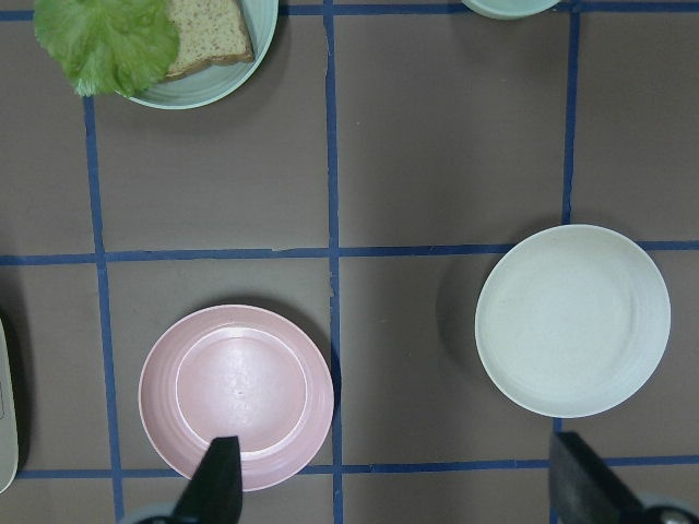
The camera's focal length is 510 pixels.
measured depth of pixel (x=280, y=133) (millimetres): 515
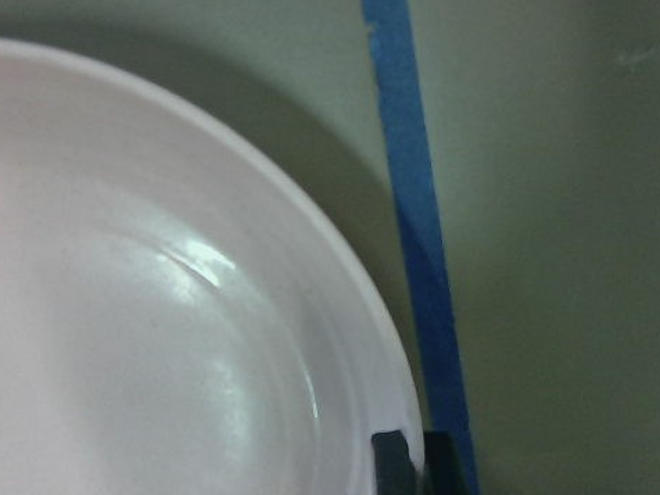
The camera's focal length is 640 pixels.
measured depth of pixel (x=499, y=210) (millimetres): 147
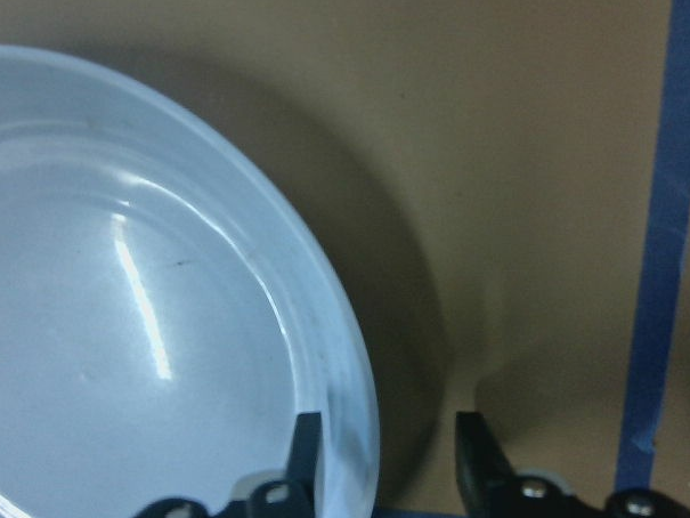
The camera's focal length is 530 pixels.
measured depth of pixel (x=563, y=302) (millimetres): 144
